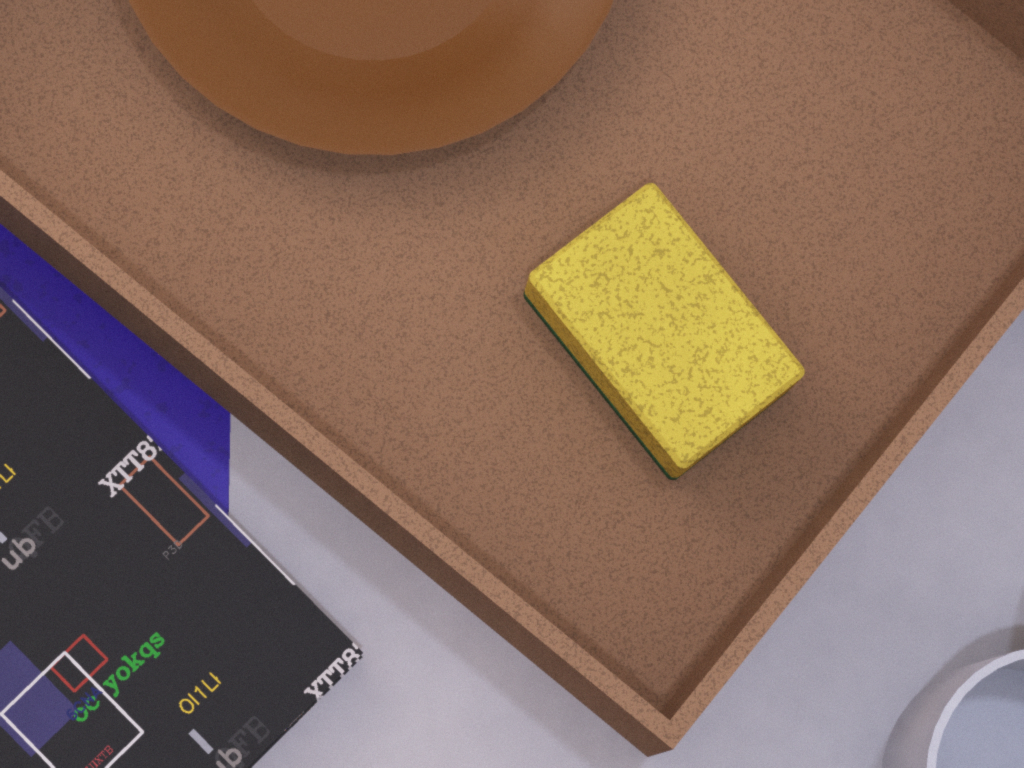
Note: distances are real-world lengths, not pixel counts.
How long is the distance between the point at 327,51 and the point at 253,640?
8.67 inches

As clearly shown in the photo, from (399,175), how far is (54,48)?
13.6 centimetres

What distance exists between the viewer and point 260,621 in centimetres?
92.6

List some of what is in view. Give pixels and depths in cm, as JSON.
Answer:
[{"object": "sponge", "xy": [661, 331], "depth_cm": 93.7}]

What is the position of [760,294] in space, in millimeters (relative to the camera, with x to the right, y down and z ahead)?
(92, -33, 977)

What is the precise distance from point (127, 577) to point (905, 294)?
11.91 inches

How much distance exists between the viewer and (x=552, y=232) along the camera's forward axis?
976 mm

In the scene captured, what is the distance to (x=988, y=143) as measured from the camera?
99.2 centimetres

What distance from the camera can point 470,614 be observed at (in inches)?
37.52

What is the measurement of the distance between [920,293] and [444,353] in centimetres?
17.8

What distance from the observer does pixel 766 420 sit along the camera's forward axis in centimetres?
96.9

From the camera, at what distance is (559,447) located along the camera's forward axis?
962 millimetres

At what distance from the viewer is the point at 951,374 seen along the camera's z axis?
35.52 inches

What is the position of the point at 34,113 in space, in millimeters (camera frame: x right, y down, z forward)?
(-175, -99, 972)

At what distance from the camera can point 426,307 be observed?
968mm

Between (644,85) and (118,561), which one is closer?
(118,561)
